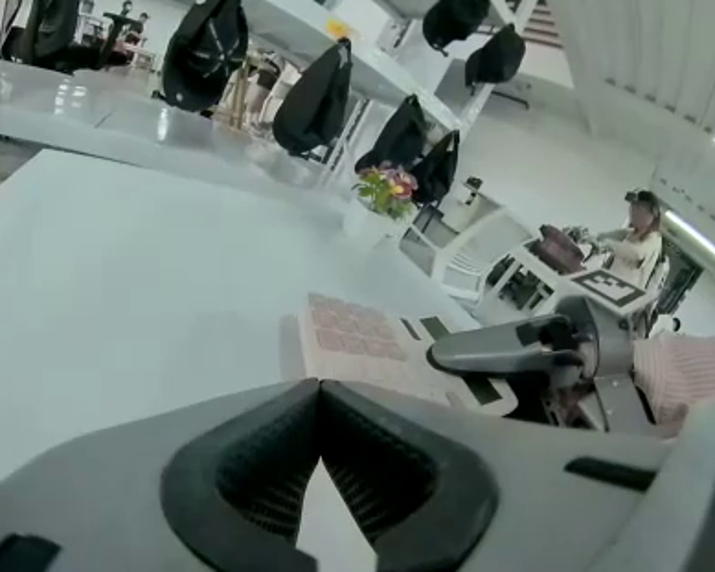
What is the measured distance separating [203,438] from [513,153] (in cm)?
474.1

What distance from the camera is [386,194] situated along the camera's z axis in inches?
18.13

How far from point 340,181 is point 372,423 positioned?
1.165 metres

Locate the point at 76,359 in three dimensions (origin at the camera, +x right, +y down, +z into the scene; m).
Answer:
(-0.163, 0.051, 0.115)

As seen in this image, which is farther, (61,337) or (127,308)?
(127,308)

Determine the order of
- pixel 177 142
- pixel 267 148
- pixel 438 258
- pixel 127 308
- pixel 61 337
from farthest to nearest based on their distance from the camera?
pixel 438 258 → pixel 267 148 → pixel 177 142 → pixel 127 308 → pixel 61 337

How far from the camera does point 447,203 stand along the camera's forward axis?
4.160 metres

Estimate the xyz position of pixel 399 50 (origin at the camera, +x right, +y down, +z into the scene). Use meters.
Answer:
(0.244, -1.107, 1.062)

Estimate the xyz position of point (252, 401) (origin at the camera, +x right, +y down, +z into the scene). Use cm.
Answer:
(-3.5, 4.1, 8.9)

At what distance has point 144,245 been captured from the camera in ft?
0.697

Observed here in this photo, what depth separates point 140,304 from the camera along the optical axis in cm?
17.1

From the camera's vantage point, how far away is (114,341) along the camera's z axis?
0.460 ft

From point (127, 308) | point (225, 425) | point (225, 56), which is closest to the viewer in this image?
point (225, 425)

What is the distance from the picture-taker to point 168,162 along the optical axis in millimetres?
450

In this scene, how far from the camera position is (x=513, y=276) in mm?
3651

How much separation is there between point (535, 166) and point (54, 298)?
4711mm

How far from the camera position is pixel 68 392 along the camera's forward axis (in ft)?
0.333

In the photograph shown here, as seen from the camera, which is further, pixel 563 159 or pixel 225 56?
pixel 563 159

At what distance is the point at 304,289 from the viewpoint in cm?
30.3

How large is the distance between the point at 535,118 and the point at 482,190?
1.364 metres

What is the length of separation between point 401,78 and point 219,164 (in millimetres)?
515

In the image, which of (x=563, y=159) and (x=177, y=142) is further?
(x=563, y=159)

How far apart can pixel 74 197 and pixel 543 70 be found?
4.443 meters
